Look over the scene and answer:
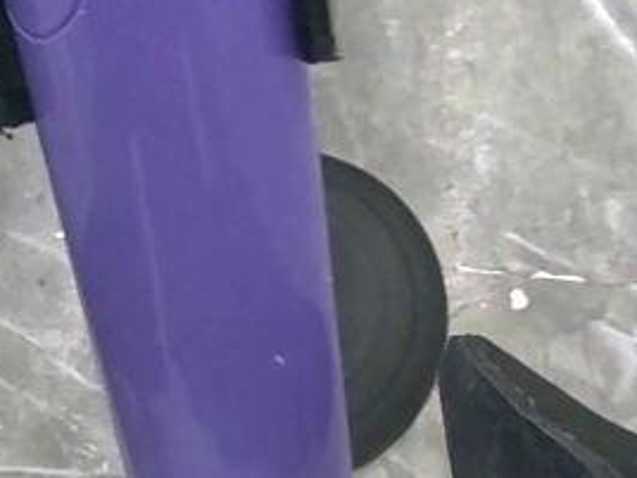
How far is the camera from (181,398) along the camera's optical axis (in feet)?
0.40

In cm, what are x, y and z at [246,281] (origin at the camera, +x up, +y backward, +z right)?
(-0.5, -11.7, -0.9)

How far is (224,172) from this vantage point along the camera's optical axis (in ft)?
0.36

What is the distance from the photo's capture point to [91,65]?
105mm

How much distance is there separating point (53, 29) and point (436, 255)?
24.5 cm

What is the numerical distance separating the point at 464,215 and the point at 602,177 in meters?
0.05

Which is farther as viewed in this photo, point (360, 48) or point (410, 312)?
point (360, 48)

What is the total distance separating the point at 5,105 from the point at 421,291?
230 mm

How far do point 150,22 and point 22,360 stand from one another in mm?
257

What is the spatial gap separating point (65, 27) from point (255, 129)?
0.02 m

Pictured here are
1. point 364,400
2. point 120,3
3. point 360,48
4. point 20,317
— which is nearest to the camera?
point 120,3

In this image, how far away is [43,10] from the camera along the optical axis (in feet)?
0.34

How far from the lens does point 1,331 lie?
341 millimetres

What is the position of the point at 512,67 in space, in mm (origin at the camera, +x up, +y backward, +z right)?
(59, -364, 66)

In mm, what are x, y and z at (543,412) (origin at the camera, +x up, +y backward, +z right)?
(-18, -112, 23)

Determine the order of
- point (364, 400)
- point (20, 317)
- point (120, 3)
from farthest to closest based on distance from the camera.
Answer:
point (20, 317), point (364, 400), point (120, 3)

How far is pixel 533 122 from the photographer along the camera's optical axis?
0.36m

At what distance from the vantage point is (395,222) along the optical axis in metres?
0.34

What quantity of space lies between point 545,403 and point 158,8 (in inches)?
2.36

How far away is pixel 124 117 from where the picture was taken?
107mm

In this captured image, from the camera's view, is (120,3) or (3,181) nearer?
(120,3)

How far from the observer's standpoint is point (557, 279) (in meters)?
0.34

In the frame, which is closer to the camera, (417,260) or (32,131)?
(417,260)
